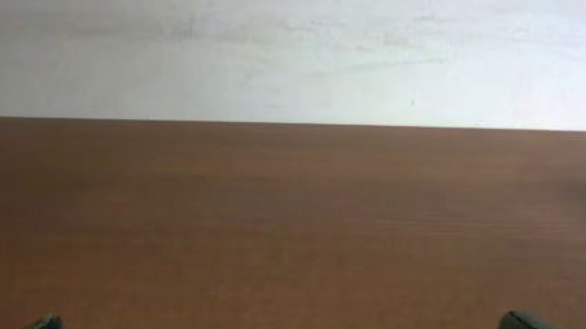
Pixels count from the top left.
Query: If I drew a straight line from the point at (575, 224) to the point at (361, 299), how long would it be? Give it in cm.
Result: It's about 24.3 cm.
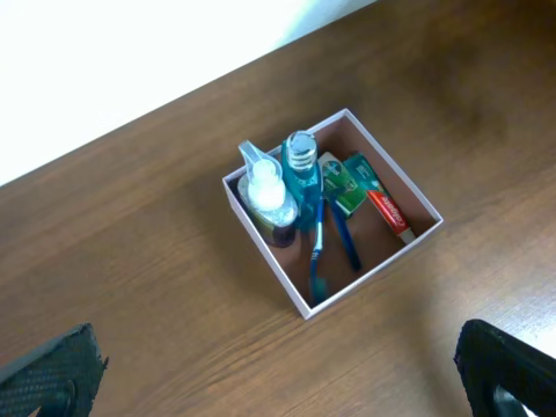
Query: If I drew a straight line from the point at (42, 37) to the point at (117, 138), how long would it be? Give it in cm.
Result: It's about 19.0 cm.
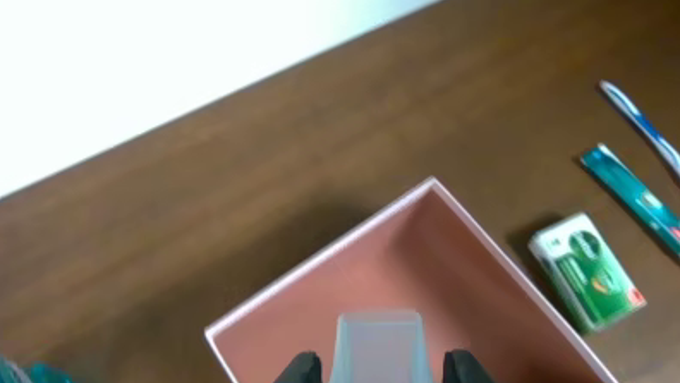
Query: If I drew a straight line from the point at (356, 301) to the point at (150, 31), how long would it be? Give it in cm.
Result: It's about 26.9 cm.
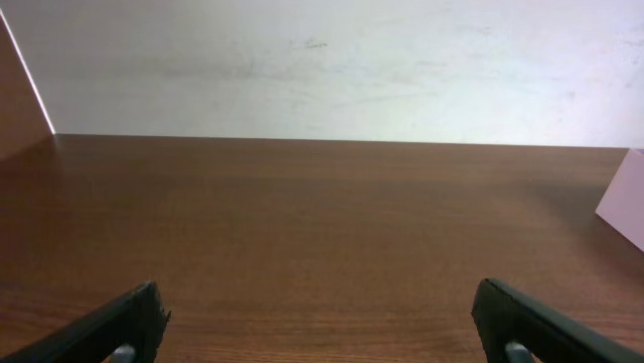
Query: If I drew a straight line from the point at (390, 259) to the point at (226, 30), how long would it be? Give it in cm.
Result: It's about 44.6 cm.
